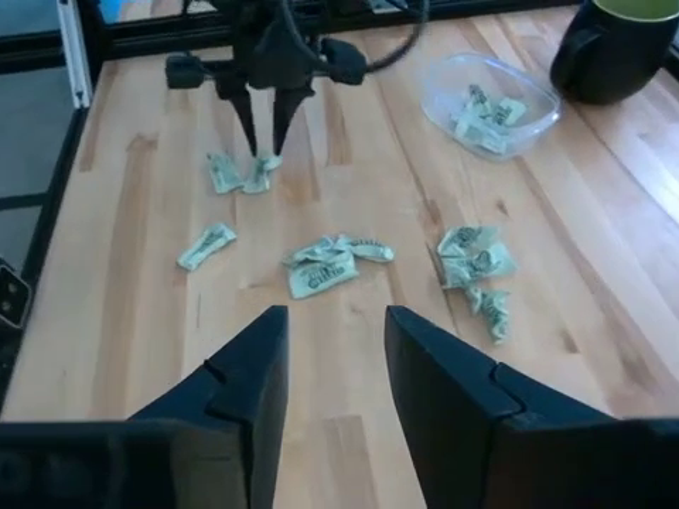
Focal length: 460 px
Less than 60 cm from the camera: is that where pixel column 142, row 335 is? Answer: yep
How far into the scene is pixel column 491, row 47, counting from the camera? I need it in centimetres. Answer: 63.6 cm
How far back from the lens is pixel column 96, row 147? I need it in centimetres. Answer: 52.0 cm
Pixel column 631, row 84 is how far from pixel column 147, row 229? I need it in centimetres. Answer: 53.2 cm
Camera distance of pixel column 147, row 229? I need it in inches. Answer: 17.5 in
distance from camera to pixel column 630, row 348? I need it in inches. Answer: 14.6 in
